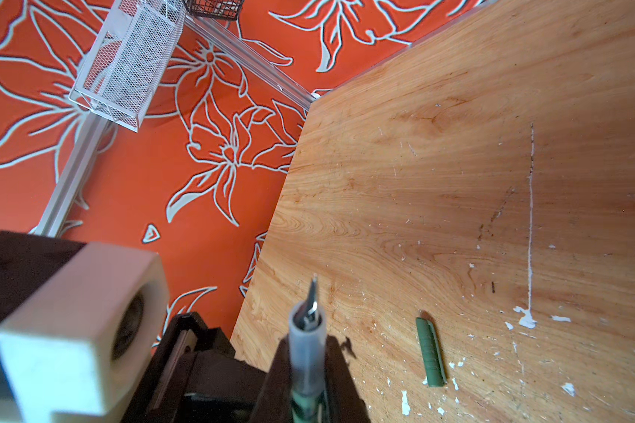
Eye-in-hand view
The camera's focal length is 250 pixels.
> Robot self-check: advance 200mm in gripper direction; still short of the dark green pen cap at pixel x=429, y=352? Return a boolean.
false
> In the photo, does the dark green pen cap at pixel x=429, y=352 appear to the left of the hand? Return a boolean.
false
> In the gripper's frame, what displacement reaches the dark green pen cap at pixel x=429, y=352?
121mm to the right, 143mm down, 96mm forward
